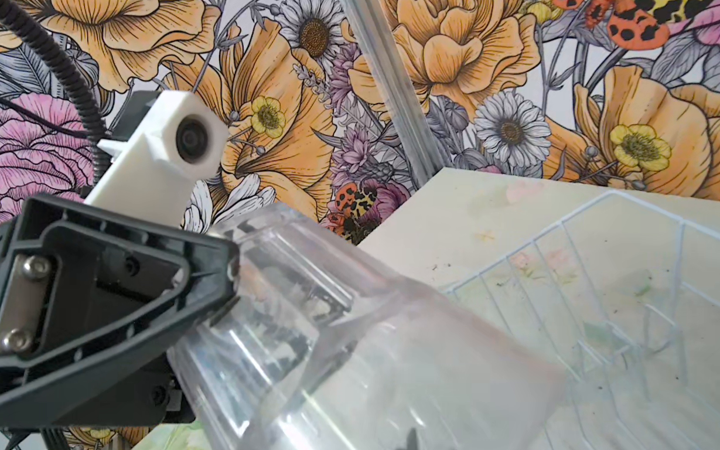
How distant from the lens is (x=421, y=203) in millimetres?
706

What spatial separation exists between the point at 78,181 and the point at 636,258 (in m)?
0.682

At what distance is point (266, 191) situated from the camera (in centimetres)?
66.0

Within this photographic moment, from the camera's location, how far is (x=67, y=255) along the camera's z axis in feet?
0.373

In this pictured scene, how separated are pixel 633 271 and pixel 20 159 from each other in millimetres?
726

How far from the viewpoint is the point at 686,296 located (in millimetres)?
382

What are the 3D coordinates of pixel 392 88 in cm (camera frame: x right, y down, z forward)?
(5.3, -22.6, 73.5)

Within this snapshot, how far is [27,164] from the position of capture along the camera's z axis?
0.476 meters

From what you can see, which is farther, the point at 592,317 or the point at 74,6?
the point at 74,6

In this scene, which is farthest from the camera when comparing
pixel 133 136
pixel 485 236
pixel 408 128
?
pixel 408 128

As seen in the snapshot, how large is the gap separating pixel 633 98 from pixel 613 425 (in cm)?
32.3

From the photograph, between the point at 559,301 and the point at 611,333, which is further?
the point at 559,301

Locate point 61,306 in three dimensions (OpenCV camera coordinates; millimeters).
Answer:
(-92, 24, 110)

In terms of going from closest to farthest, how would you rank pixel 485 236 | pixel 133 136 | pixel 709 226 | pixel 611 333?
1. pixel 133 136
2. pixel 611 333
3. pixel 709 226
4. pixel 485 236

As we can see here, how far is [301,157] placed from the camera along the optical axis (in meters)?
0.682

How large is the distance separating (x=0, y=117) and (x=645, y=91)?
29.48 inches

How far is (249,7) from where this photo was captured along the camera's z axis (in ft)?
1.952

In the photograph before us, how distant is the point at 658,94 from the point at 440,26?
11.25 inches

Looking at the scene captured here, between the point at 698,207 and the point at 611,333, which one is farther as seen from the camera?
the point at 698,207

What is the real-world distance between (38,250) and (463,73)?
61.7 centimetres

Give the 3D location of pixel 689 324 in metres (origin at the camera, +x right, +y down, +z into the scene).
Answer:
(0.271, 0.079, 0.362)

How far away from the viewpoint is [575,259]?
18.38 inches

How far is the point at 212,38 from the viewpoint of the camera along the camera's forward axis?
0.575m
